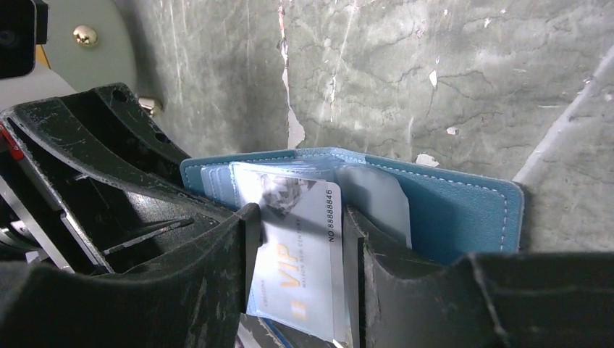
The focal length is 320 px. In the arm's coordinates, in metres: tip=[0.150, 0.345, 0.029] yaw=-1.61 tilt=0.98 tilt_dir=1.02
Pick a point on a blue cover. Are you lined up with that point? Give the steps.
Blue cover: pixel (465, 206)
Spot straight below the gripper: (300, 211)
Gap right in the image: about 0.065 m
Gap up in the image: about 0.027 m
Image right, in the arm's axes = (cos(yaw), sin(yaw)) = (cos(-1.61), sin(-1.61)) = (-0.039, -0.999)
Image up, in the arm's axes = (-sin(yaw), cos(yaw)) = (0.999, -0.039)
Move = gap right * image right + gap up * image up = 0.065 * (-0.039, -0.999) + 0.027 * (0.999, -0.039) = (0.024, -0.066) m
New position = tip + move = (0.150, 0.345) + (0.024, -0.066) = (0.174, 0.279) m
Length of the move = sqrt(0.024^2 + (-0.066)^2) = 0.070 m
Lined up (within 0.02 m)? 0.070 >= 0.02, so no
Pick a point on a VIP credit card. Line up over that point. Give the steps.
VIP credit card: pixel (297, 296)
Spot straight below the gripper: (300, 211)
Gap right in the image: about 0.009 m
Gap up in the image: about -0.044 m
Image right, in the arm's axes = (cos(yaw), sin(yaw)) = (cos(-1.61), sin(-1.61)) = (-0.039, -0.999)
Image up, in the arm's axes = (-sin(yaw), cos(yaw)) = (0.999, -0.039)
Move = gap right * image right + gap up * image up = 0.009 * (-0.039, -0.999) + (-0.044) * (0.999, -0.039) = (-0.044, -0.007) m
New position = tip + move = (0.150, 0.345) + (-0.044, -0.007) = (0.106, 0.338) m
Length of the move = sqrt((-0.044)^2 + (-0.007)^2) = 0.045 m
Lined up already (within 0.02 m)? 0.045 >= 0.02, so no
